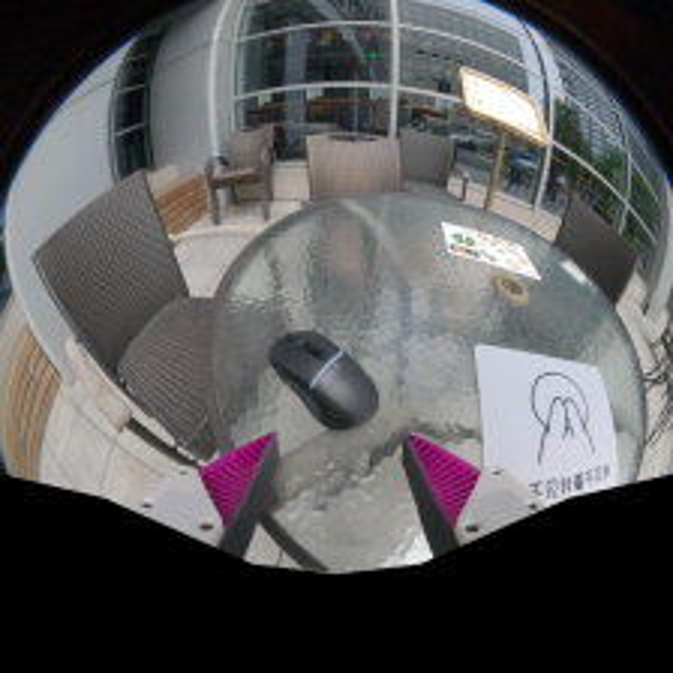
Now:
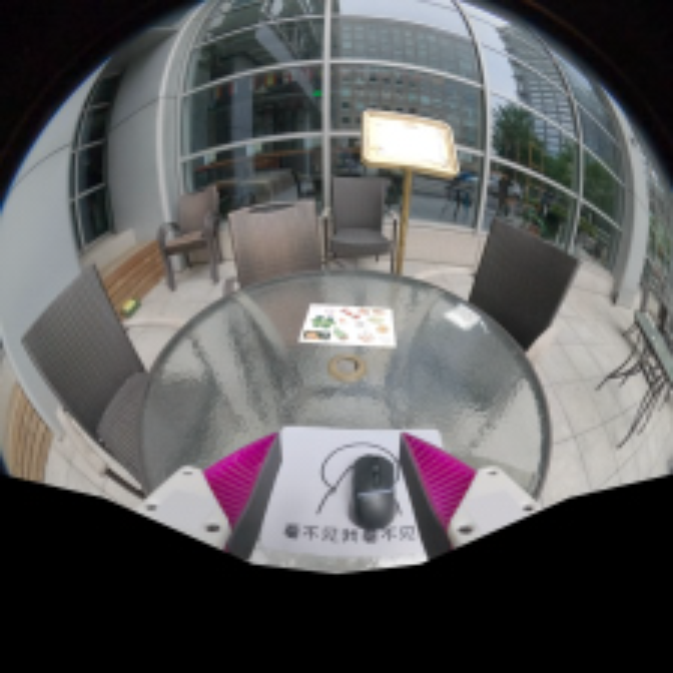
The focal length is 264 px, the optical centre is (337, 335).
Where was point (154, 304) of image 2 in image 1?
[195, 239]
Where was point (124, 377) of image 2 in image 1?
[162, 302]
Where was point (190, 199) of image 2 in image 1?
[243, 136]
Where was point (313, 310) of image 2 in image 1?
[448, 228]
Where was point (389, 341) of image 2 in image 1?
[533, 273]
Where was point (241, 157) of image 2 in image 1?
[296, 102]
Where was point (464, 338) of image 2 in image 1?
[582, 290]
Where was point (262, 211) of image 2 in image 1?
[344, 140]
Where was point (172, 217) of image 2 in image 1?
[222, 152]
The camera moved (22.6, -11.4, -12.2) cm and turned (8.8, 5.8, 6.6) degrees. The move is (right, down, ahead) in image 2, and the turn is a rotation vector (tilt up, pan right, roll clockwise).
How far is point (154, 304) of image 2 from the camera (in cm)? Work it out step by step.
In image 1: (195, 239)
Lens distortion: too large to triangulate
Depth by eye ≈ 222.5 cm
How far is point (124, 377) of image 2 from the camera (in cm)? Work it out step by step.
In image 1: (162, 302)
Lens distortion: too large to triangulate
Depth by eye ≈ 88.7 cm
